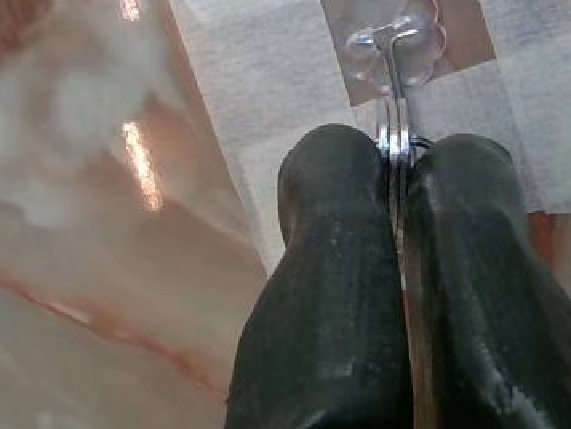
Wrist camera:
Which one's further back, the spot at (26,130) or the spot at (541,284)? The spot at (26,130).
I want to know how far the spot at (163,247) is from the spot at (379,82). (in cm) 7.8 cm.
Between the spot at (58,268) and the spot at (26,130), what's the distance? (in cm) 4.2 cm.
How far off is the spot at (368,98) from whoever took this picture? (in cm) 14.4 cm.
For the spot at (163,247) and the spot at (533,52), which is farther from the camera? The spot at (163,247).
